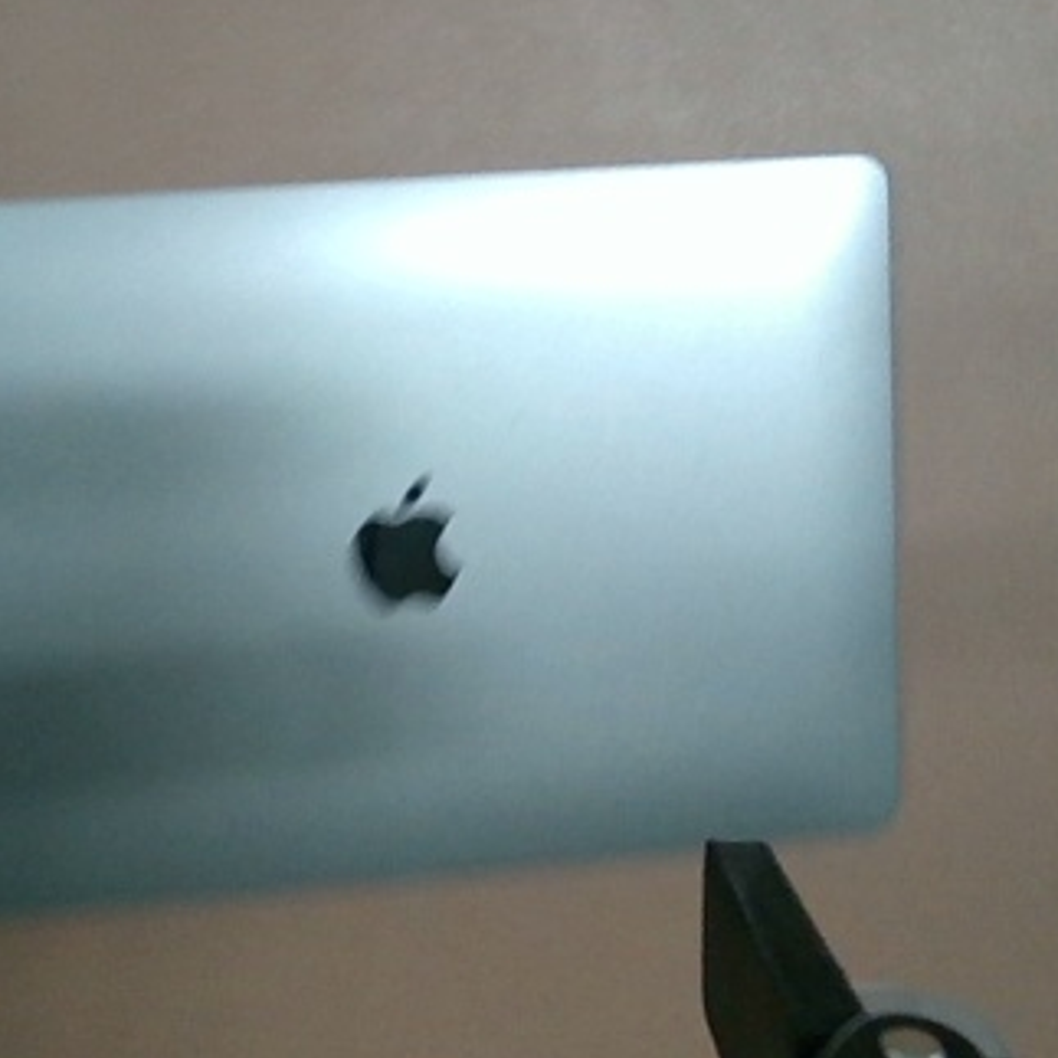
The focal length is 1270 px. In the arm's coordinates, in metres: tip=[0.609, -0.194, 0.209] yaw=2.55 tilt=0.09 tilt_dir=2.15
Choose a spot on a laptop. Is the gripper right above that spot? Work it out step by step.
Laptop: pixel (401, 525)
Where the gripper would land: (323, 519)
Error right in the picture ≈ 0.022 m
Error up in the picture ≈ -0.003 m
Picture right, in the arm's axes = (cos(yaw), sin(yaw)) = (cos(2.55), sin(2.55)) = (-0.830, 0.558)
Picture up, in the arm's axes = (-sin(yaw), cos(yaw)) = (-0.558, -0.830)
Move = error right × picture right + error up × picture up = 0.022 × (-0.830, 0.558) + (-0.003) × (-0.558, -0.830) = (-0.017, 0.015) m
Target = tip + move = (0.609, -0.194) + (-0.017, 0.015) = (0.592, -0.179) m
Distance to move = √((-0.017)² + 0.015²) = 0.023 m
Lined up (within 0.02 m)? 0.023 ≥ 0.02, so no
